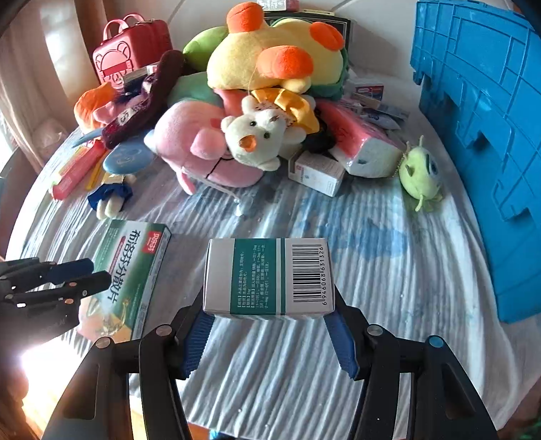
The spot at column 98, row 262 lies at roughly 19.3 cm from the camera.
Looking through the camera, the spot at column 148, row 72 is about 25.6 cm away.
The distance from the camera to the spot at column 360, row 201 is 24.0 cm.
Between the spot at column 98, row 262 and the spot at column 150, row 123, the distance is 17.4 cm.
